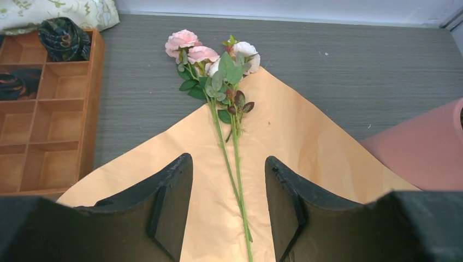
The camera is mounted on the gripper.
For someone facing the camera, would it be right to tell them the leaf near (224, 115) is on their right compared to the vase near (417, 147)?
yes
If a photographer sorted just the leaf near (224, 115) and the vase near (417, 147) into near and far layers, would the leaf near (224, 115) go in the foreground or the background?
the background
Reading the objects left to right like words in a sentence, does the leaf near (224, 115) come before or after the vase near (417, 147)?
before
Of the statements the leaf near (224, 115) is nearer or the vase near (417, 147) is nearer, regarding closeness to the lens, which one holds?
the vase is nearer
